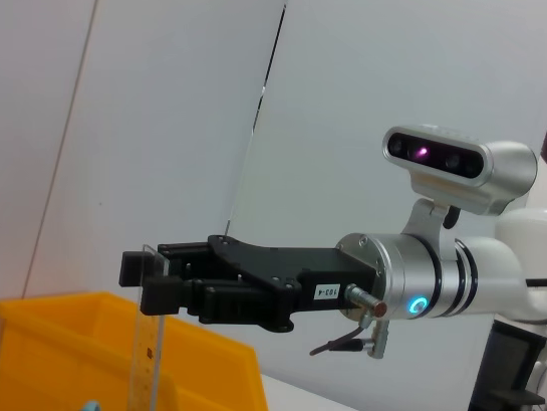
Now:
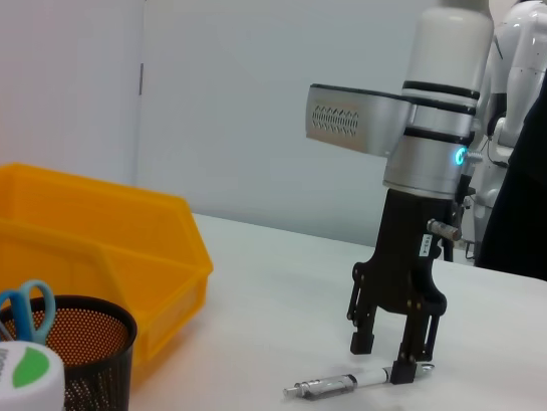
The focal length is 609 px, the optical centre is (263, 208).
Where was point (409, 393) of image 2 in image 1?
out of view
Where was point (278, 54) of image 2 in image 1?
[357, 229]
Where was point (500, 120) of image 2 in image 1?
out of view
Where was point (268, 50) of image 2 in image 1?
[348, 224]
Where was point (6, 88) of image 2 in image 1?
[113, 225]
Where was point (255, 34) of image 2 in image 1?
[338, 209]
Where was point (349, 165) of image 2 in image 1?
[416, 347]
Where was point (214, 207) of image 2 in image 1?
[273, 368]
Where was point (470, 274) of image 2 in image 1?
out of view
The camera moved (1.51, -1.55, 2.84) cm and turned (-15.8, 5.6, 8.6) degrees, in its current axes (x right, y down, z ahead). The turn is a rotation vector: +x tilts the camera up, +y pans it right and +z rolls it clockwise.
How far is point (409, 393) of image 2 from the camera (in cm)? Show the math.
Match in image 1: out of view, so can't triangulate
Depth ≈ 50.9 cm
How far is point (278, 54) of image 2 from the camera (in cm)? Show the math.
Match in image 1: (357, 229)
Lens distortion: small
With the camera's turn undone = (357, 229) rotated by (15.8, -5.6, -8.6) degrees = (288, 49)
Parallax in x = 288 - 278 = 10 px
Pixels from centre = 288 - 263 = 25 px
Depth = (focal length × move right - pixels from centre × move ahead) / parallax = (609 × 1.51 - 25 × 2.84) / 10 = (919.59 - 71) / 10 = 848.59 / 10 = 84.9 cm
